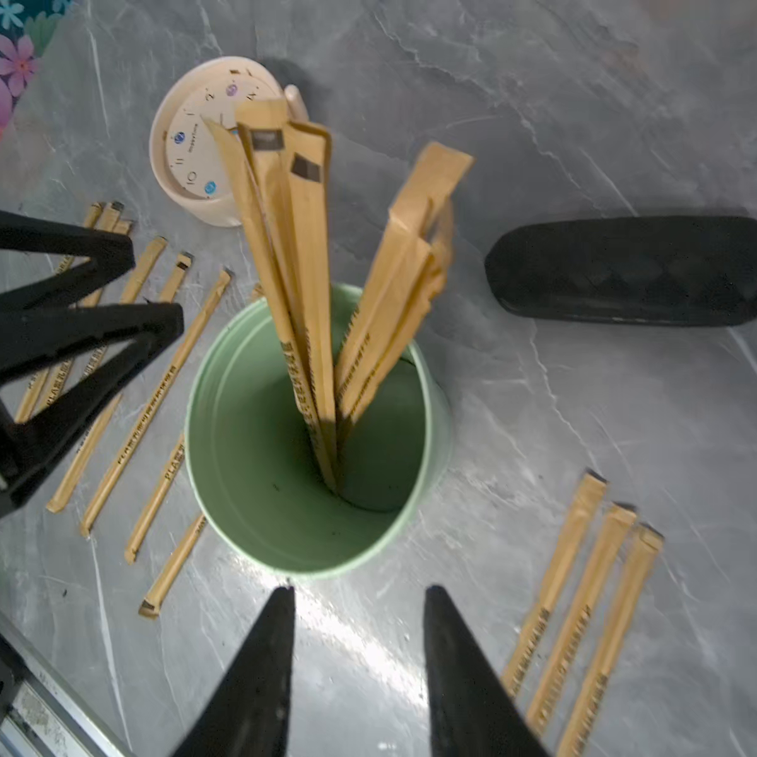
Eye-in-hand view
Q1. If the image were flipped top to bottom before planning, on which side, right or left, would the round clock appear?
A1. Left

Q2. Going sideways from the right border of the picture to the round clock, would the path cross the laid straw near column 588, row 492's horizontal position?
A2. Yes

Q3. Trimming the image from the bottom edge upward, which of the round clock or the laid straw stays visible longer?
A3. The round clock

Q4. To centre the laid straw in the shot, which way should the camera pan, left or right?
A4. Right

